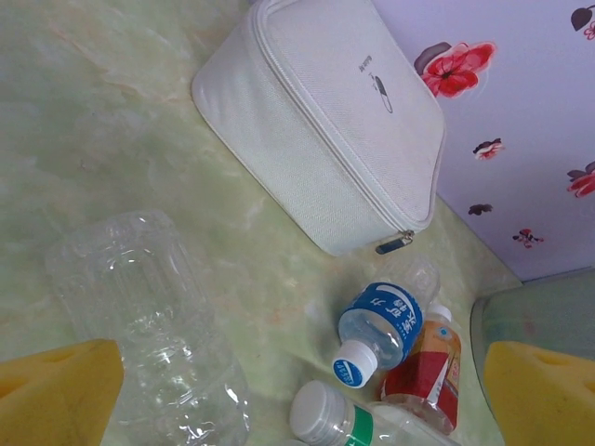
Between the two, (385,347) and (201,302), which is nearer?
(201,302)

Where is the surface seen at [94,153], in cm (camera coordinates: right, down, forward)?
(-13.0, -4.4, 23.1)

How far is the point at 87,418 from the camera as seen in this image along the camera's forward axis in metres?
0.082

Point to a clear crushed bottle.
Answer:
[149, 316]

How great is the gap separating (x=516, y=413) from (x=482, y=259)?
649 mm

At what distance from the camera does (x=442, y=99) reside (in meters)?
0.516

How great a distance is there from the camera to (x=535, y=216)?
67.1cm

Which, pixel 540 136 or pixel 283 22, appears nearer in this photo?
pixel 283 22

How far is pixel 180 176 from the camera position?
271 mm

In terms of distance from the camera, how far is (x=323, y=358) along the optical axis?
309 mm

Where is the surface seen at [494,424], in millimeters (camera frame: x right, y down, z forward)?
(262, 268, 481)

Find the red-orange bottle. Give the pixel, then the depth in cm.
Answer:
[428,373], 31.9 cm

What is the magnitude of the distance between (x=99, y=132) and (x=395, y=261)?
0.281 m

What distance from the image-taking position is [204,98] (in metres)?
0.295

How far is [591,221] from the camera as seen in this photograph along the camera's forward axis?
66.0cm

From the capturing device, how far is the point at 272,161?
0.302 meters

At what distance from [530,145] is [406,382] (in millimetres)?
436

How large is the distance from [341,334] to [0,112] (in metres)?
0.284

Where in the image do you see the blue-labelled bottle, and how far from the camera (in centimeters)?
(381,324), 29.2 centimeters

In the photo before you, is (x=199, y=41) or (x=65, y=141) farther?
(x=199, y=41)
